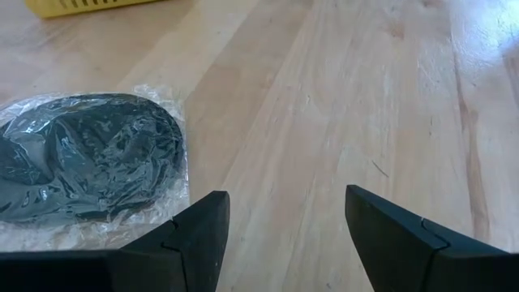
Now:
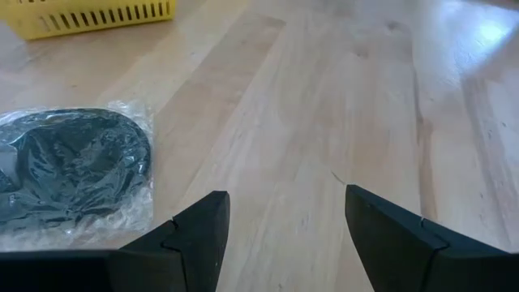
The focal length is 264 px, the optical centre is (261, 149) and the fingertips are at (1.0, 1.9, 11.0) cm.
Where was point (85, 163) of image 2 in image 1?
[117, 153]
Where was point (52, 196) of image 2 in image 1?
[85, 189]
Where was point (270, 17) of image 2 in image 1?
out of view
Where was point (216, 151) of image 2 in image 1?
[251, 139]
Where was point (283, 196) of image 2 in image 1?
[324, 188]
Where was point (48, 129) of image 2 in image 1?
[74, 116]
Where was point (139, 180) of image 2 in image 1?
[174, 172]
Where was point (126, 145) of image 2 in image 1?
[157, 133]
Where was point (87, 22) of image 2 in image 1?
out of view
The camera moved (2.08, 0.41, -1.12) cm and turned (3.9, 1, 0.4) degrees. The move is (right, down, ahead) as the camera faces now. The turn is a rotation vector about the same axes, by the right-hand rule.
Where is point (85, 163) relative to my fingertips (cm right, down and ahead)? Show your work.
Same point in image 1: (117, 153)
Lens distortion: small
Without the rotation = (117, 153) rotated by (-3.9, -1, -0.4) degrees = (111, 172)
Parallax in x = 111 − 85 = 26 px
Pixels from centre = 111 − 261 = -150 px
Depth = (focal length × move right − pixels from centre × move ahead) ÷ parallax = (264 × 2.08 − (-150) × (-1.12)) ÷ 26 = (549.12 − 168) ÷ 26 = 381.12 ÷ 26 = 14.7 cm
Right of the camera = (x − centre x) × depth ÷ focal length = (85 − 261) × 14.7 ÷ 264 = -9.8 cm
Down from the camera = (y − centre y) × depth ÷ focal length = (163 − 149) × 14.7 ÷ 264 = 0.8 cm
From the fingertips = (right, down, depth) − fingertips = (-9.8, 0.8, 14.7) − (1.0, 1.9, 11.0) = (-10.8, -1.1, 3.7) cm
Between the fingers? no
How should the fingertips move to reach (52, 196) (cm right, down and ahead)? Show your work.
Same point in image 1: (85, 189)
Lens distortion: small
Without the rotation = (85, 189) rotated by (-3.9, -1, -0.4) degrees = (76, 209)
Parallax in x = 76 − 52 = 24 px
Pixels from centre = 76 − 261 = -185 px
Depth = (focal length × move right − pixels from centre × move ahead) ÷ parallax = (264 × 2.08 − (-185) × (-1.12)) ÷ 24 = (549.12 − 207.2) ÷ 24 = 341.92 ÷ 24 = 14.2 cm
Right of the camera ≈ -11.4 cm
Down from the camera ≈ 2.6 cm
From the fingertips = (right, down, depth) − fingertips = (-11.4, 2.6, 14.2) − (1.0, 1.9, 11.0) = (-12.4, 0.7, 3.2) cm
Between the fingers? no
